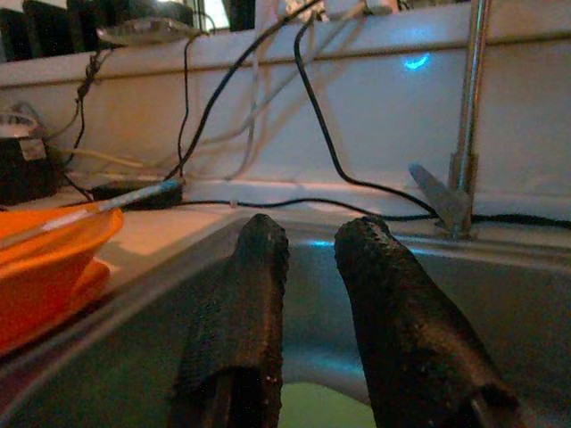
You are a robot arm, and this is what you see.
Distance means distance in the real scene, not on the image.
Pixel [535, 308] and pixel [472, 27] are 268 millimeters apart.
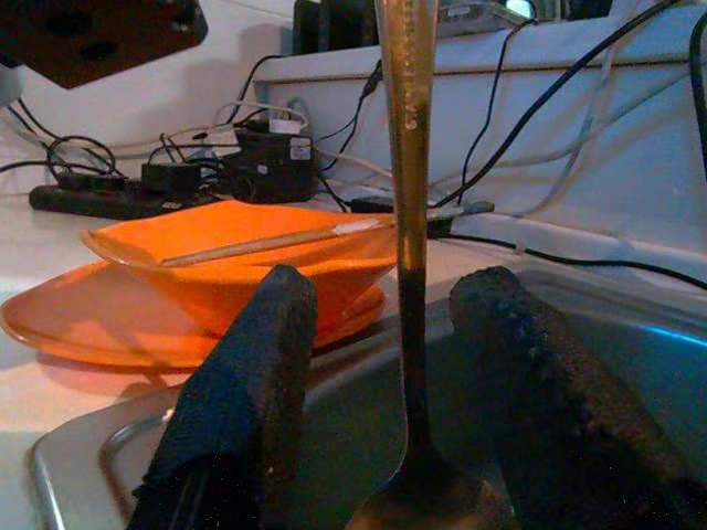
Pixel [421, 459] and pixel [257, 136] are 660 millimeters apart.
